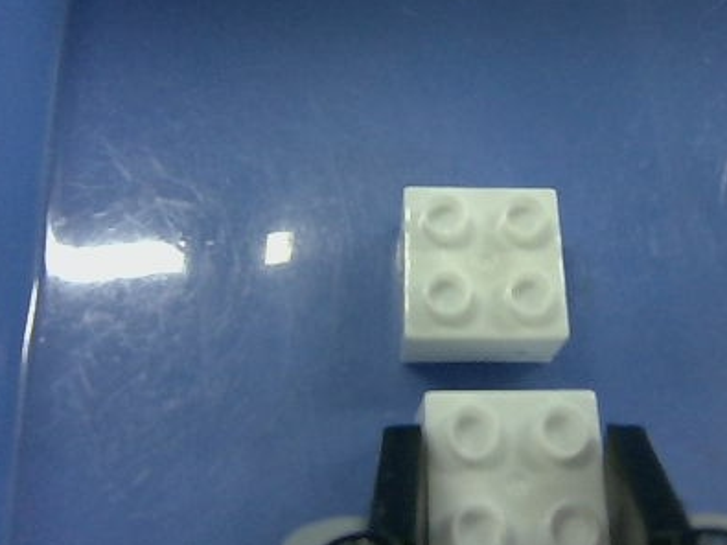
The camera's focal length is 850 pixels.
teleop here, will the free block at (484, 271) fit between the pads at 0.01 m open?
no

What is the depth value of the free block at (484, 271)?
0.167 m

Depth estimate for the held block at (512, 512), please.
0.143 m

